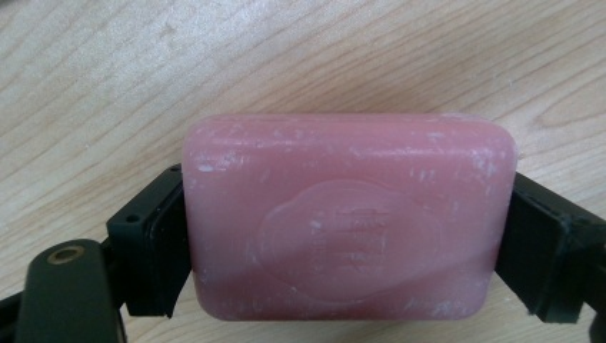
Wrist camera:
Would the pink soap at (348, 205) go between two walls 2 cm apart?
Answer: No
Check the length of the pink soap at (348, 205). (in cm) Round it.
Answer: 7 cm
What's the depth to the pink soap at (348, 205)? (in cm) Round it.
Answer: 7 cm
